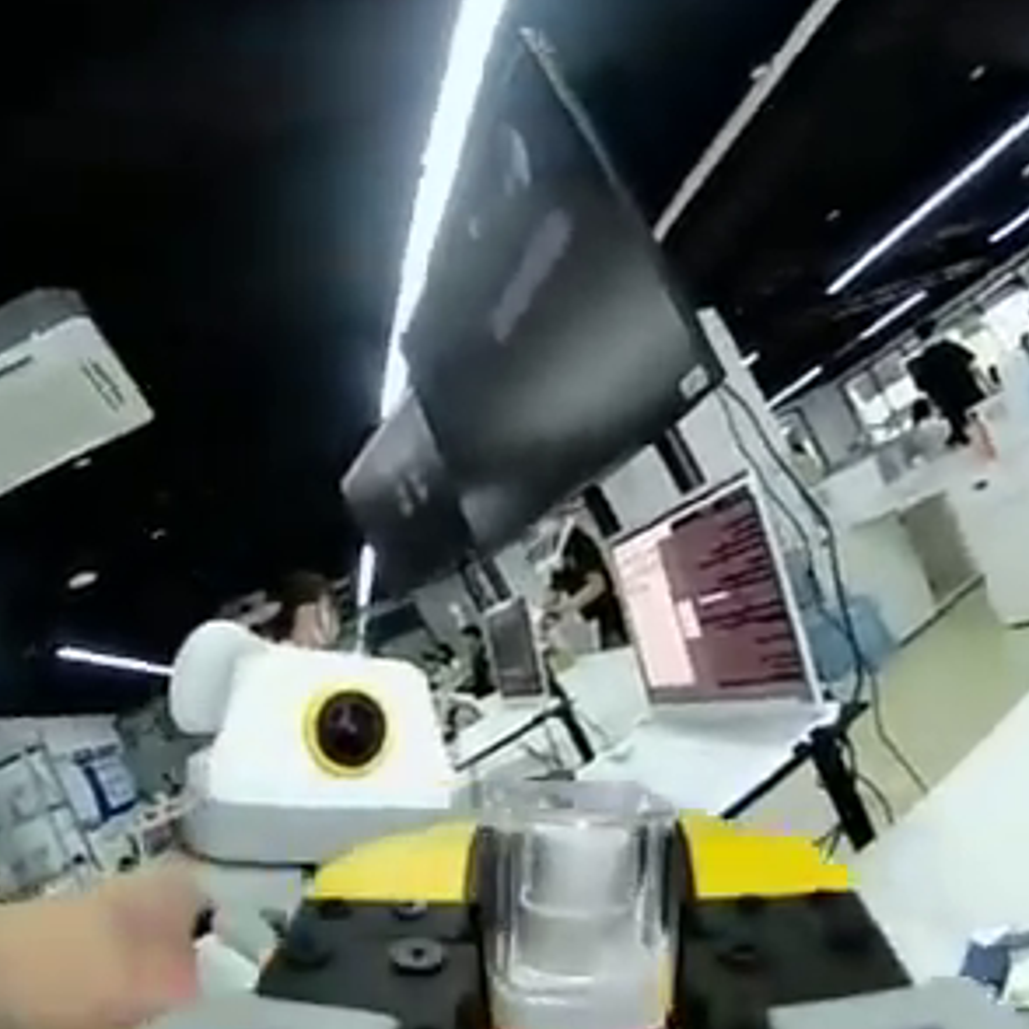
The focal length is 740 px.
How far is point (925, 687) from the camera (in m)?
2.82
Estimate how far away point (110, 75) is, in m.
1.48
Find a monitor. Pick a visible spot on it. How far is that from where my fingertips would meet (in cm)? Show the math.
Where the fingertips would meet: at (650, 799), depth: about 12.8 cm
Monitor: at (708, 603), depth: about 76.0 cm
Ahead = object depth - fingertip depth = 76.0 - 12.8 = 63.2 cm
Right of the fingertips: about 11.4 cm
Down from the fingertips: about 5.4 cm
Total distance = sqrt(ahead^2 + right^2 + down^2) = sqrt(63.2^2 + 11.4^2 + 5.4^2) = 64.4 cm
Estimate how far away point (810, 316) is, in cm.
519.5
